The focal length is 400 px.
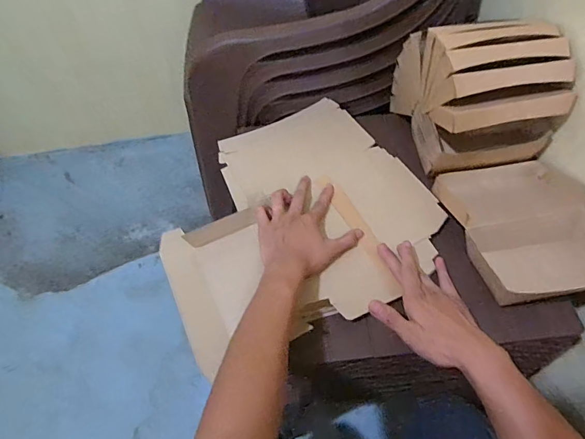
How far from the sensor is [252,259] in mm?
590

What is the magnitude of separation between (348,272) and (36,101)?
1.58 meters

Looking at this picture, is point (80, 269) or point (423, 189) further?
point (80, 269)

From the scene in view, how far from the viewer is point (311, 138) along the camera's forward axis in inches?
28.25

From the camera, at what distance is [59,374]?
3.593ft

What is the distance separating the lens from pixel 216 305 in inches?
21.86

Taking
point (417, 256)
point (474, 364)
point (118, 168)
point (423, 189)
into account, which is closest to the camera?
point (474, 364)

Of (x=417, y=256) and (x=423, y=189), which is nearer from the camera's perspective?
(x=417, y=256)

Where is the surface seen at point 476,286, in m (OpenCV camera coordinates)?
(0.255, 0.092, 0.556)

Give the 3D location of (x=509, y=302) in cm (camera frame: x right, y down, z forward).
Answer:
(28.4, 10.8, 52.5)

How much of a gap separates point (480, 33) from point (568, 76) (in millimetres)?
136

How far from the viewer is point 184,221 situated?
138.6 cm

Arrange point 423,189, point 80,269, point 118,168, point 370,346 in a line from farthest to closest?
point 118,168 → point 80,269 → point 423,189 → point 370,346

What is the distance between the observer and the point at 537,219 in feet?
1.95

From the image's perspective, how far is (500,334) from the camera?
52.7cm

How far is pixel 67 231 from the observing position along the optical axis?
1386mm

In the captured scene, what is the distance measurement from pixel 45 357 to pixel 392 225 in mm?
1041

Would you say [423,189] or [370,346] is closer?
[370,346]

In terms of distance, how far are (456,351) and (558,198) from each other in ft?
1.06

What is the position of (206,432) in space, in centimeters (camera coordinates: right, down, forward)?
(-7.2, 17.8, 33.6)

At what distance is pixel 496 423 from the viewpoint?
41.5 cm

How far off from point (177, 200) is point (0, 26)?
84.7 centimetres

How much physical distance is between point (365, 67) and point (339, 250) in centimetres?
37.1
